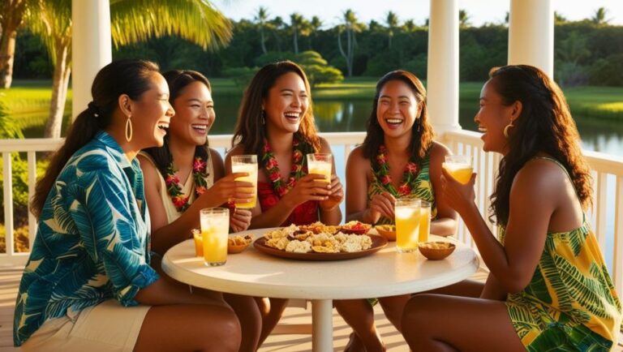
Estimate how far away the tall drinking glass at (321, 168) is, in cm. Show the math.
Opposite edges: (319, 154), (319, 181)
Real size ≈ 10.2 cm
Size in pixels = 181 − 154 = 27 px
Focal length ≈ 730 px
Distance = focal length × real size ÷ size in pixels = 730 × 10.2 ÷ 27 = 275.8 cm
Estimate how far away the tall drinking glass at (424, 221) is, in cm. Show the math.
Opposite edges: (426, 201), (424, 242)
Real size ≈ 14.2 cm
Size in pixels = √((426 − 424)² + (242 − 201)²) = 41 px
Distance = focal length × real size ÷ size in pixels = 730 × 14.2 ÷ 41 = 252.8 cm
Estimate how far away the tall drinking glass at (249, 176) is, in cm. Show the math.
Opposite edges: (244, 154), (244, 209)
Real size ≈ 19.5 cm
Size in pixels = 209 − 154 = 55 px
Distance = focal length × real size ÷ size in pixels = 730 × 19.5 ÷ 55 = 258.8 cm
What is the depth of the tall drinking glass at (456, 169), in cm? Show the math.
Opposite edges: (442, 166), (472, 167)
Real size ≈ 9.8 cm
Size in pixels = √((472 − 442)² + (167 − 166)²) = 30 px
Distance = focal length × real size ÷ size in pixels = 730 × 9.8 ÷ 30 = 238.5 cm
